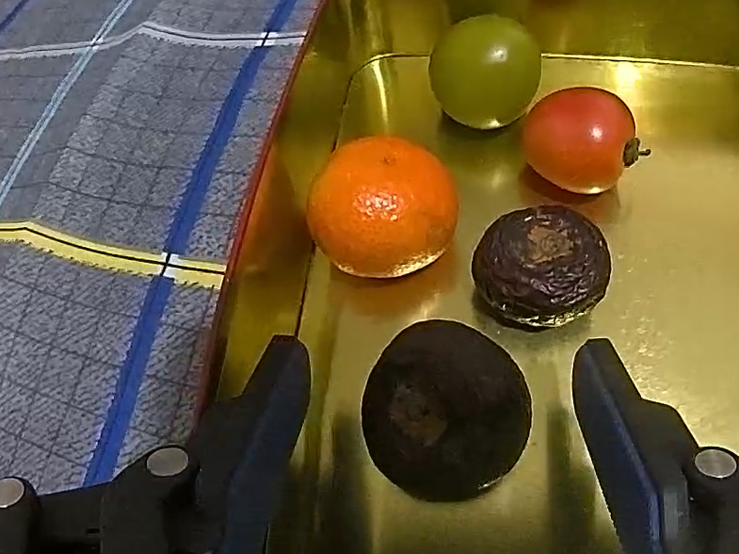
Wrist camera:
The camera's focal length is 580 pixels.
### To drag the dark wrinkled fruit @ (x=542, y=268) across to the small red tomato @ (x=579, y=132), does it go up or down in the image?
up

### is a 0.8 inches opening between the fingers too small for the dark wrinkled fruit @ (x=542, y=268)? Return a boolean.
true

### Check this for me: is the small red tomato @ (x=579, y=132) narrower than 3 inches? Return a boolean.
true

